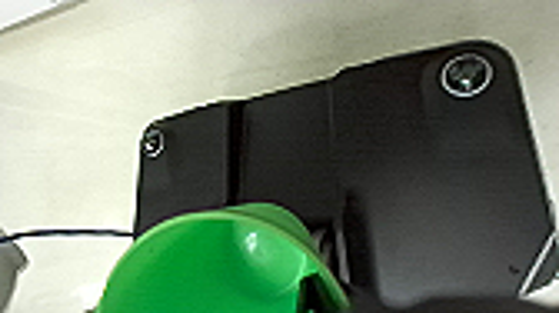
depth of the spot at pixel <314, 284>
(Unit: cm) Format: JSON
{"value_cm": 11.5}
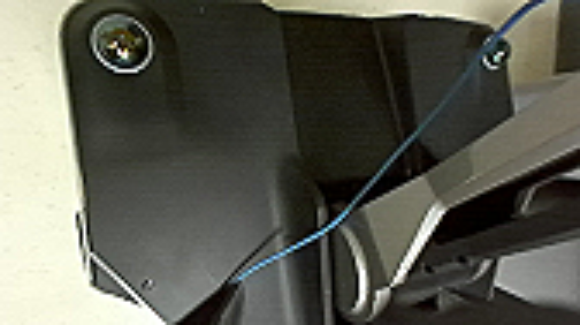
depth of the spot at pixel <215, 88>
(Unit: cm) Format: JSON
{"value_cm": 33.8}
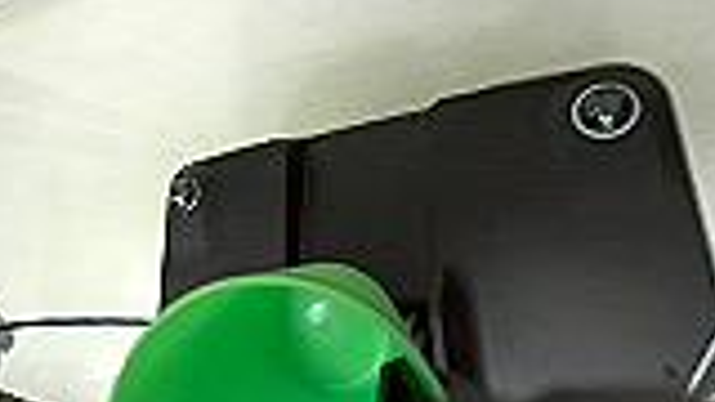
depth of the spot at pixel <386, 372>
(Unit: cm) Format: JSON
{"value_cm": 12.9}
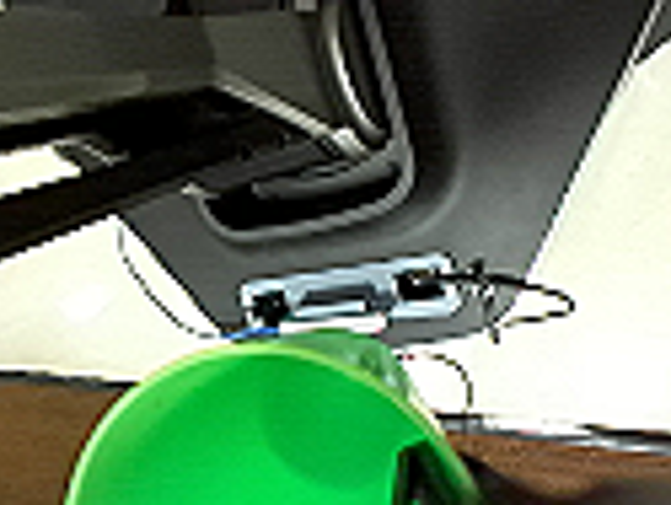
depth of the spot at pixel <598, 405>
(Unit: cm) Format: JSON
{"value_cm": 73.9}
